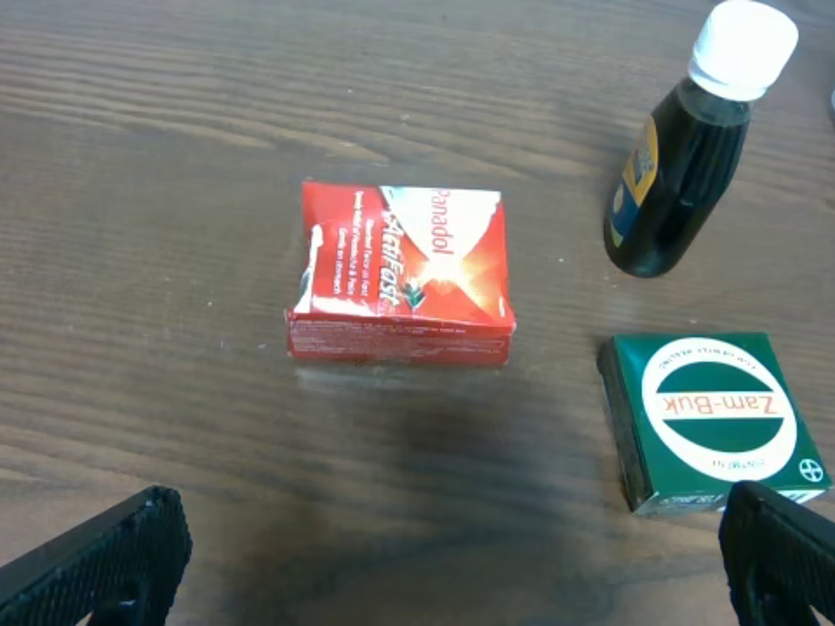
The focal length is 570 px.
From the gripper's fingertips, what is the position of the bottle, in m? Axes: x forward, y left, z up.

(0.123, -0.095, 0.092)

